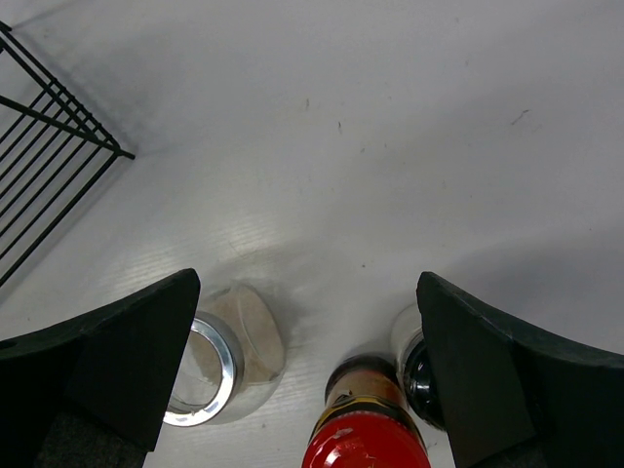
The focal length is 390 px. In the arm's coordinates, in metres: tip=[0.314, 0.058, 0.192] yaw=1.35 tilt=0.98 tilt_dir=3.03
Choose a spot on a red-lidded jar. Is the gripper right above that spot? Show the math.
Red-lidded jar: at (365, 429)
Spot straight below the gripper: (348, 273)
Error right in the picture ~ 0.020 m
Error up in the picture ~ -0.074 m
Picture right, in the arm's axes = (cos(yaw), sin(yaw)) = (cos(1.35), sin(1.35)) = (0.219, 0.976)
Picture up, in the arm's axes = (-sin(yaw), cos(yaw)) = (-0.976, 0.219)
Move = error right * picture right + error up * picture up = 0.020 * (0.219, 0.976) + (-0.074) * (-0.976, 0.219) = (0.077, 0.003) m
Goal = tip + move = (0.314, 0.058) + (0.077, 0.003) = (0.391, 0.061) m
Distance to move = sqrt(0.077**2 + 0.003**2) = 0.077 m
Lined up (within 0.02 m)? 0.077 >= 0.02, so no
